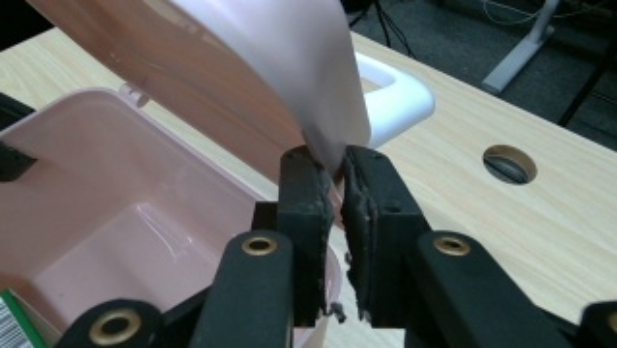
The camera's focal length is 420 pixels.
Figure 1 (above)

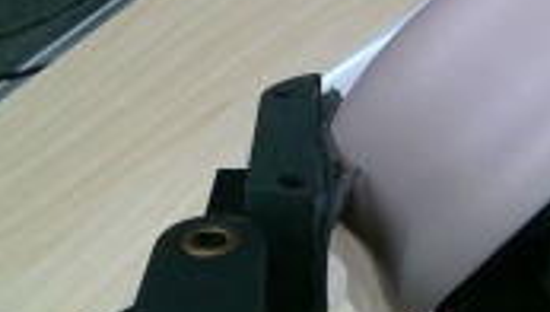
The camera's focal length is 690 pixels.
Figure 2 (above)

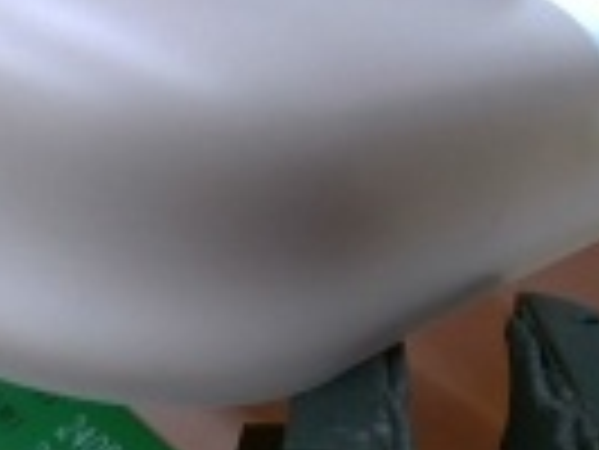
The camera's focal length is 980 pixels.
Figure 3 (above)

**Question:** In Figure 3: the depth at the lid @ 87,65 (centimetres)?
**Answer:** Depth: 7cm.

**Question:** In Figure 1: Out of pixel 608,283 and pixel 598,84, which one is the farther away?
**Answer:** I think pixel 598,84.

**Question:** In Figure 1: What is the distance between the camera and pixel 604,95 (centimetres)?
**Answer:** 143cm, roughly.

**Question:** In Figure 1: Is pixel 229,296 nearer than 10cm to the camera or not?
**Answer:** Yes.

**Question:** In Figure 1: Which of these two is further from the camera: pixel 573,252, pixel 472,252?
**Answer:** Pixel 573,252 is the more distant one.

